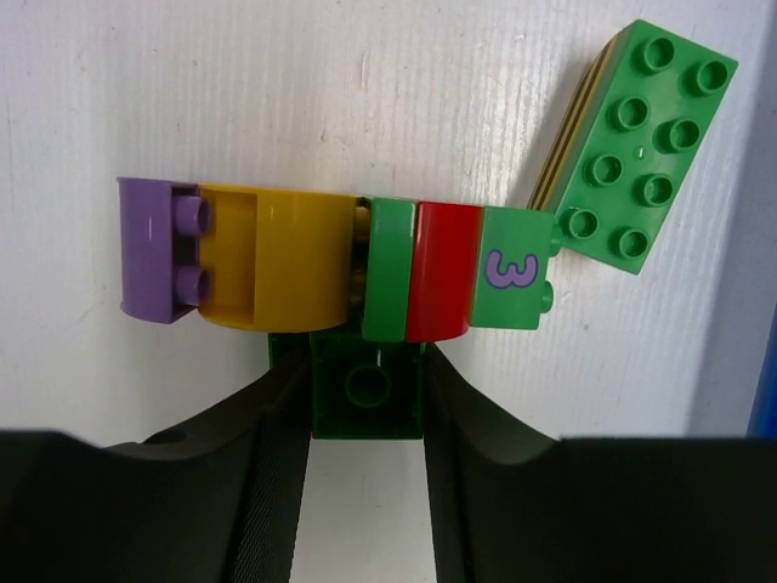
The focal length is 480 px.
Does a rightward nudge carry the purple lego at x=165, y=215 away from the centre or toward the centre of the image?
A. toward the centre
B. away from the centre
A
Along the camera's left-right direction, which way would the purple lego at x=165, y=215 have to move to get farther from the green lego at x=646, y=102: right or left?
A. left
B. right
A
